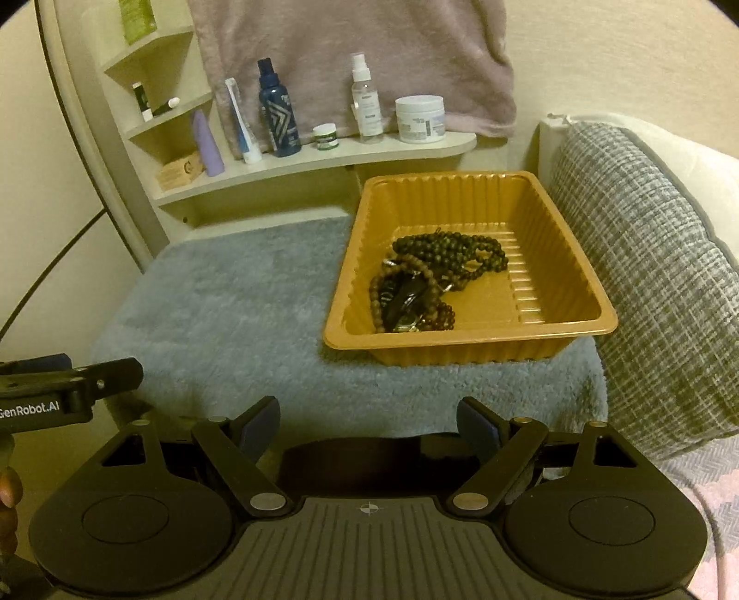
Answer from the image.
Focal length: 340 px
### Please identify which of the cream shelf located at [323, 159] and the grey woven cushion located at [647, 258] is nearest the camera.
The grey woven cushion is nearer the lens.

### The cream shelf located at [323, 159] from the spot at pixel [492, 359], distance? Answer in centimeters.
Around 32 centimeters, point to point.

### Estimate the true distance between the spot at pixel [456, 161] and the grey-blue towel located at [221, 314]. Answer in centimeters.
About 39 centimeters, straight-line.

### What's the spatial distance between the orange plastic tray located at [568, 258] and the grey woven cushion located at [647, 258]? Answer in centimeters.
The distance is about 7 centimeters.

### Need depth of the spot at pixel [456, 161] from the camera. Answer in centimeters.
The camera is 47 centimeters from the spot at pixel [456, 161].

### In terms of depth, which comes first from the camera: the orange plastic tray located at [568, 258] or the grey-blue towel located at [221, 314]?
The orange plastic tray is closer.

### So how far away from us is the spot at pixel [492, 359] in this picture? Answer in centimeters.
Looks like 27 centimeters.

